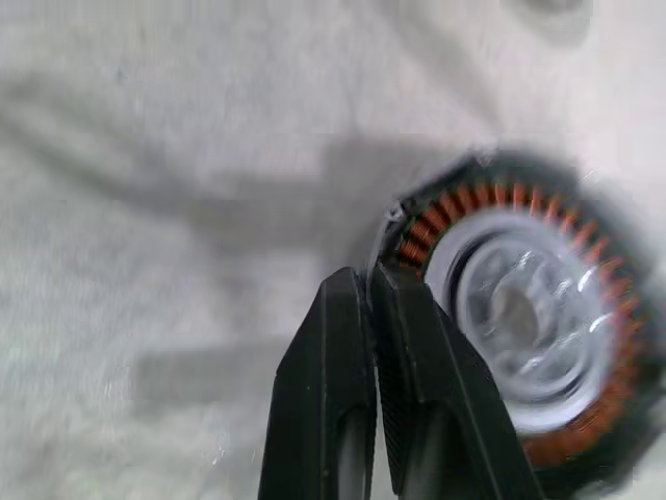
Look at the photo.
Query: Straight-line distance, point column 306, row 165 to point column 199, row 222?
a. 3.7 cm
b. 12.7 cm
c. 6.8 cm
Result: a
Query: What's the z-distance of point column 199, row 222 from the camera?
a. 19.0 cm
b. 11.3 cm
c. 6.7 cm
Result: b
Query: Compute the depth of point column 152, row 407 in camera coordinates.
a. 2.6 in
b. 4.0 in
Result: b
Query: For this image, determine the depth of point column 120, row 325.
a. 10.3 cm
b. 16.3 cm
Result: a
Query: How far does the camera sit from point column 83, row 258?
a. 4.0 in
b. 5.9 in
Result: a
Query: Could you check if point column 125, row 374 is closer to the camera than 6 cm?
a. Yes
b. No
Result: b
